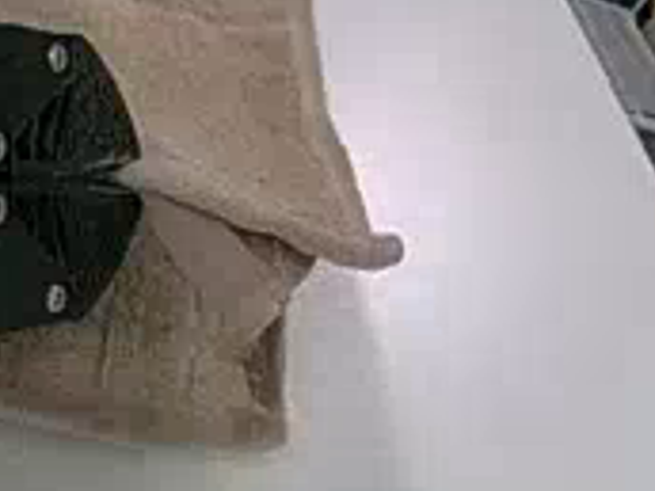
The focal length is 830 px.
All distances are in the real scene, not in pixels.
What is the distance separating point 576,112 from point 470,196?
141 millimetres

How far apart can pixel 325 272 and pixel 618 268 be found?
0.18 metres

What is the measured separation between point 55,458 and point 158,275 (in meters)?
0.06

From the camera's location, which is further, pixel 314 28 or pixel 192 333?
pixel 314 28

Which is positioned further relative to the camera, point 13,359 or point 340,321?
point 340,321

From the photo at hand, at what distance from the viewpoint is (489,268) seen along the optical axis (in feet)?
1.25

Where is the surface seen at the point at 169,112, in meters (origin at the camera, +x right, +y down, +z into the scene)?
(-0.061, -0.053, 0.330)

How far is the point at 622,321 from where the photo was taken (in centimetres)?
40.2

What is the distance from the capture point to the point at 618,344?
39.1 cm

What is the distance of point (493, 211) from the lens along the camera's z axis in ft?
1.33

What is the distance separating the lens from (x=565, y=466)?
0.33 meters

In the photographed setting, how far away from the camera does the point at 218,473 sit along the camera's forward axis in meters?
0.27

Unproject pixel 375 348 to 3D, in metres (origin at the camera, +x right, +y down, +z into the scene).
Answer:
(0.019, 0.039, 0.325)

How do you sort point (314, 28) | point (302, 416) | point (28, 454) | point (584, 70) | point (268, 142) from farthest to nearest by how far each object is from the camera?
point (584, 70)
point (314, 28)
point (268, 142)
point (302, 416)
point (28, 454)

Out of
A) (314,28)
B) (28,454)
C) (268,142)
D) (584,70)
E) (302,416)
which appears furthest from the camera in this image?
(584,70)

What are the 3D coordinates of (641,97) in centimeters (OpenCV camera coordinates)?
(89.3, -42.0, 224.0)

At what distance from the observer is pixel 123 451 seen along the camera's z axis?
261 mm

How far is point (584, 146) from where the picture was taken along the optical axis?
481 mm

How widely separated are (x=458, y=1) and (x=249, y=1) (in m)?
0.18

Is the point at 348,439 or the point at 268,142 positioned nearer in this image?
the point at 348,439

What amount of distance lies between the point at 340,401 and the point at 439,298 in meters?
0.07

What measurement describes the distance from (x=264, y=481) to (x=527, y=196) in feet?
0.72

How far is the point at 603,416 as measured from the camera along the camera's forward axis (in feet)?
1.18
